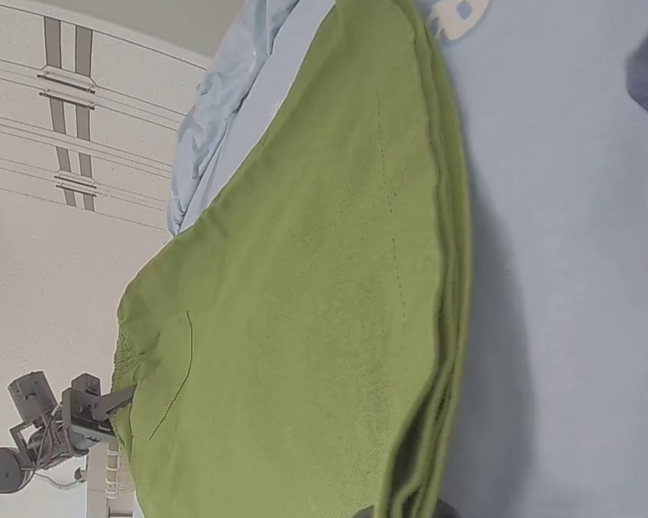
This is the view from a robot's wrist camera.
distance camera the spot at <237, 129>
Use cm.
55.3 cm
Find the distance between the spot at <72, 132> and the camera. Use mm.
1612 mm
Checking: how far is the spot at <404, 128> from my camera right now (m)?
0.110 m
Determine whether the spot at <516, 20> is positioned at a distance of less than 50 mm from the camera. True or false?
false
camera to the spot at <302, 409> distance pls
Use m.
0.120 m
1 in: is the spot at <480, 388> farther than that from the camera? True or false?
true
